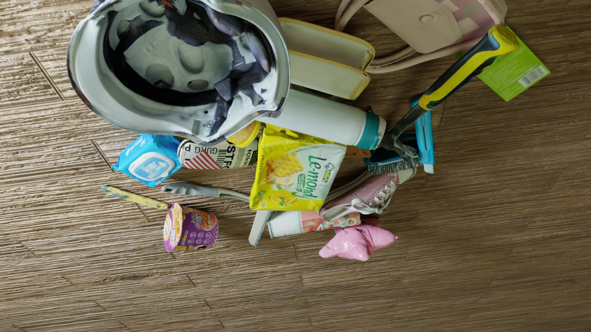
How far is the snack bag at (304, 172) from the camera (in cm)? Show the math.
Edges: (276, 126), (253, 210)
Physical span across the view ≈ 16.9 cm
Span in pixels = √((276 - 253)² + (210 - 126)²) = 87 px
Focal length ≈ 420 px
Depth = focal length · physical span / span in pixels = 420 · 16.9 / 87 = 81.6 cm
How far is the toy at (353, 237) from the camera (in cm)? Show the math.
Edges: (319, 256), (390, 232)
Physical span across the view ≈ 18.2 cm
Span in pixels = √((390 - 319)² + (256 - 232)²) = 75 px
Depth = focal length · physical span / span in pixels = 420 · 18.2 / 75 = 101.9 cm
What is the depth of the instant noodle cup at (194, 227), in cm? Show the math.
Edges: (163, 227), (218, 227)
Physical span across the view ≈ 12.6 cm
Span in pixels = 218 - 163 = 55 px
Depth = focal length · physical span / span in pixels = 420 · 12.6 / 55 = 96.2 cm
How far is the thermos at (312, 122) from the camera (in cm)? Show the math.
Edges: (260, 117), (375, 148)
Physical span across the view ≈ 19.5 cm
Span in pixels = √((375 - 260)² + (148 - 117)²) = 119 px
Depth = focal length · physical span / span in pixels = 420 · 19.5 / 119 = 68.8 cm
